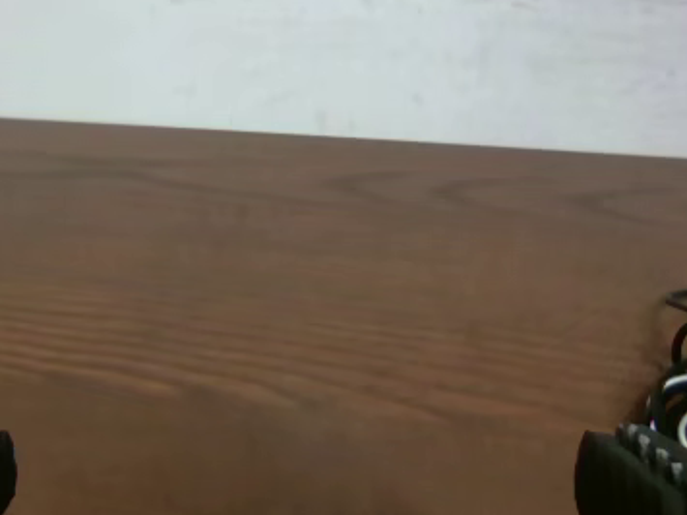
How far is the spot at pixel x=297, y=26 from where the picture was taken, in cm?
approx. 55.0 centimetres

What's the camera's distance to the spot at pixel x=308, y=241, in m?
approx. 0.454 metres

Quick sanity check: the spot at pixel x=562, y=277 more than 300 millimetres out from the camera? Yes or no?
yes

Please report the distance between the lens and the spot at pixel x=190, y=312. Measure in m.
approx. 0.379 metres

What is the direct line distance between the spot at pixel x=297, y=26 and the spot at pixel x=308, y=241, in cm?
approx. 21.7 centimetres

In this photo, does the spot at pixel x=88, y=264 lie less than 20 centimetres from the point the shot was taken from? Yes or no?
no

